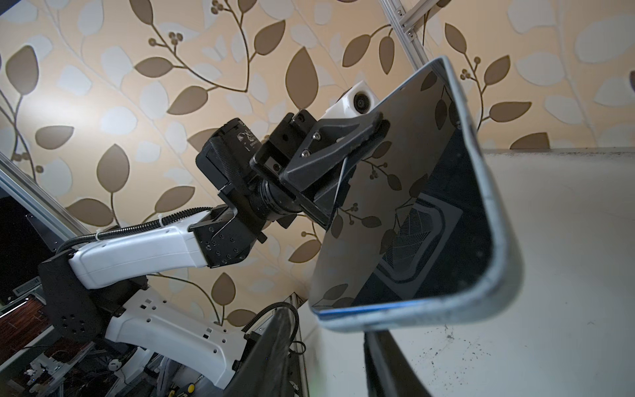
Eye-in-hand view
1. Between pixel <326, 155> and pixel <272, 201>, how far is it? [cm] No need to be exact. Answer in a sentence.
Pixel <272, 201> and pixel <326, 155> are 9 cm apart.
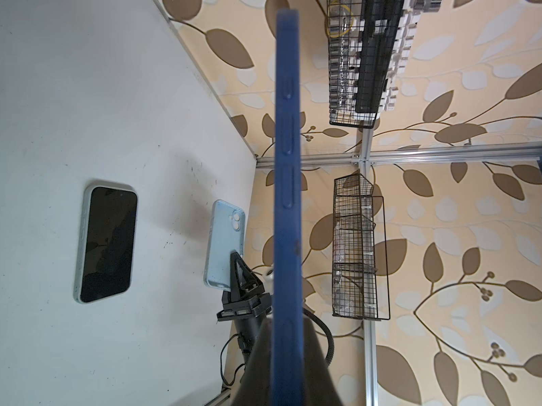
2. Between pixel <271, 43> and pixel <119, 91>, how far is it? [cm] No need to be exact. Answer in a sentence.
Pixel <119, 91> and pixel <271, 43> are 32 cm apart.
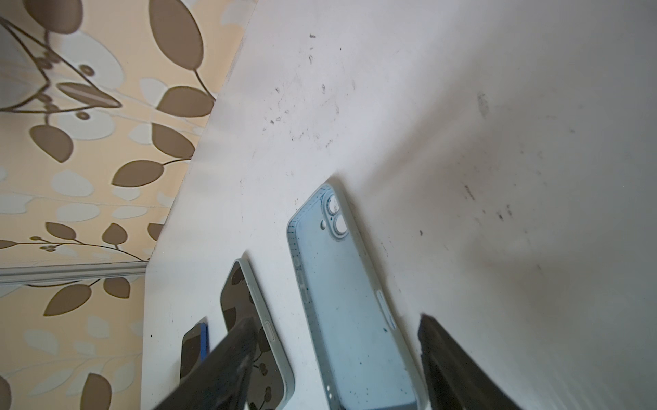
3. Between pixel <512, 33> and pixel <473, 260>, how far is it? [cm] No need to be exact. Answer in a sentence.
Pixel <473, 260> and pixel <512, 33> are 11 cm apart.
